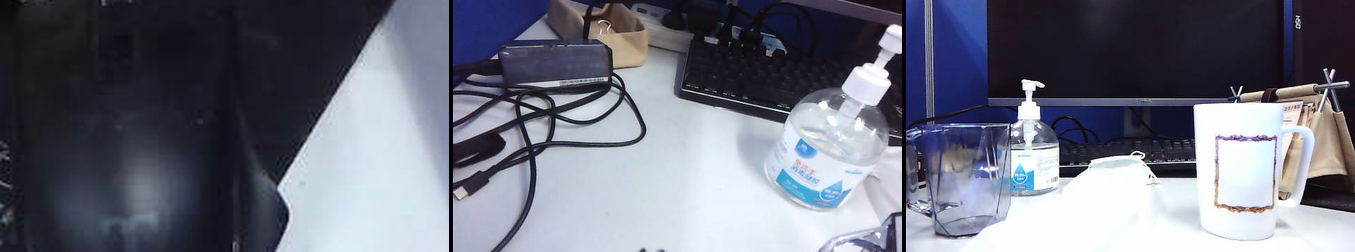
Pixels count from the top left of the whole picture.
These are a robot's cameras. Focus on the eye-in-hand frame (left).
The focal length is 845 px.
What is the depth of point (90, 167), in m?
0.186
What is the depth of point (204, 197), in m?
0.183
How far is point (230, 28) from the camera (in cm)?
21.5
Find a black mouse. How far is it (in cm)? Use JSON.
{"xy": [131, 165], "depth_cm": 18.5}
